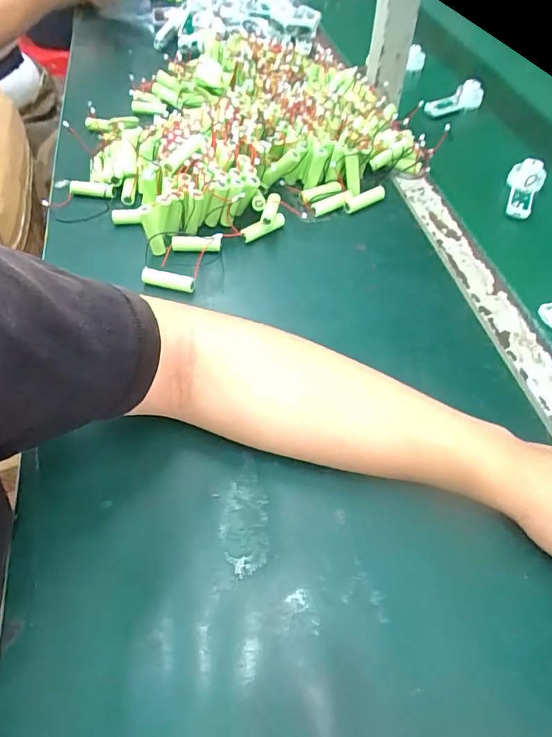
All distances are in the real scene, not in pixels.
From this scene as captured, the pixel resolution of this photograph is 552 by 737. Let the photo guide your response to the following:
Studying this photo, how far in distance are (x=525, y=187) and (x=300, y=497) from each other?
1.569 feet

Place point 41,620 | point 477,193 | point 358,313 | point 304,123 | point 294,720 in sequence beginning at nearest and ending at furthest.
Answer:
1. point 294,720
2. point 41,620
3. point 358,313
4. point 304,123
5. point 477,193

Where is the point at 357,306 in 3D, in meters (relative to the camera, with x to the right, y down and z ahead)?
(0.077, -0.059, 0.437)

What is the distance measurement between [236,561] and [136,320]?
167 millimetres

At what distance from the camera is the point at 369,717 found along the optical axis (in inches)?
10.19

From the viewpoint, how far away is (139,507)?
32.4 centimetres

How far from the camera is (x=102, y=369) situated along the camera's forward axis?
261mm

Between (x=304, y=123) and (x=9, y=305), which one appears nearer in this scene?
(x=9, y=305)

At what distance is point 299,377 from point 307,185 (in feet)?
1.011

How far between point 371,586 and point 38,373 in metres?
0.236

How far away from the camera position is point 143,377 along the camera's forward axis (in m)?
0.285

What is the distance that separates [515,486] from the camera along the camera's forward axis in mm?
286

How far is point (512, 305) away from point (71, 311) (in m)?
0.392

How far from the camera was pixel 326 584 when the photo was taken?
29.6 cm

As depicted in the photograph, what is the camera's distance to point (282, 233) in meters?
0.504

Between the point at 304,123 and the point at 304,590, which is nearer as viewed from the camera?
the point at 304,590

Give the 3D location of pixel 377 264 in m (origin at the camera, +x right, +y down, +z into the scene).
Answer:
(0.103, -0.105, 0.470)

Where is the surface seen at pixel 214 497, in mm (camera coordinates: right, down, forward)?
(-43, 91, 327)

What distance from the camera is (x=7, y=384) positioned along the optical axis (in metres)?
0.226

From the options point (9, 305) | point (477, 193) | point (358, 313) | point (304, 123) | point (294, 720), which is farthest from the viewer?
point (477, 193)

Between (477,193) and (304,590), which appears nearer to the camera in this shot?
(304,590)

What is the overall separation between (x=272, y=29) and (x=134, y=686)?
923 millimetres

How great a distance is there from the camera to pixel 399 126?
576 millimetres
